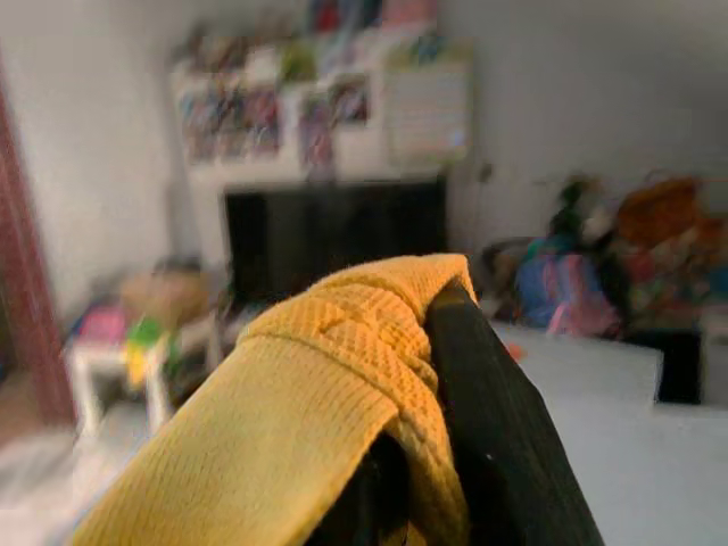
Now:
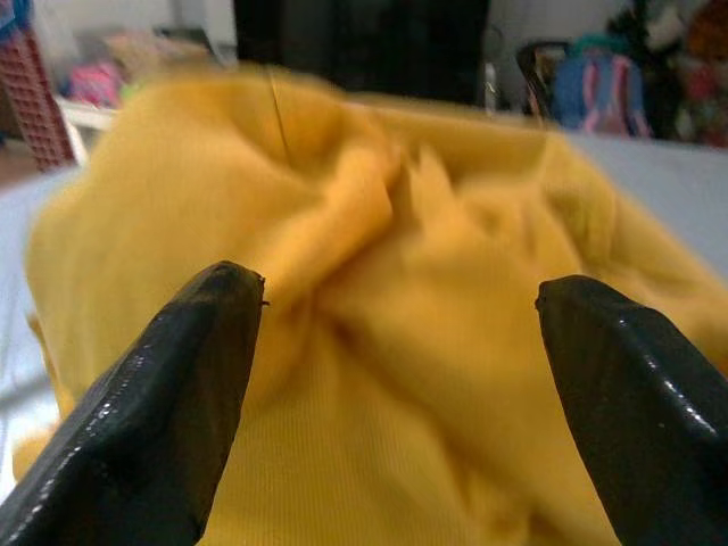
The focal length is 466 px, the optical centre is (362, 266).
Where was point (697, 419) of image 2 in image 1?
out of view
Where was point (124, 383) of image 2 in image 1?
on the gripper
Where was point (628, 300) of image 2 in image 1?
on the gripper
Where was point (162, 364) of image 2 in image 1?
on the gripper
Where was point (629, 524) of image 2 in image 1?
on the gripper
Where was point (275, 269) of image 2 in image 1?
out of view
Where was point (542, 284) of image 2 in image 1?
out of view
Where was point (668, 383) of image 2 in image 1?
out of view
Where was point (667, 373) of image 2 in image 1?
on the gripper
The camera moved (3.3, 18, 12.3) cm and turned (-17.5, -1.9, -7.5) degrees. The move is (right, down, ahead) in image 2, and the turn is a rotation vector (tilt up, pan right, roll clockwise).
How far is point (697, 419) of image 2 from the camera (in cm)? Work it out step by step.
Match in image 1: out of view, so can't triangulate
Estimated depth ≈ 5.9 cm
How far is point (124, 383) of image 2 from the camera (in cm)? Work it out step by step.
Match in image 1: it moves with the camera, so can't triangulate
Estimated depth ≈ 6.0 cm
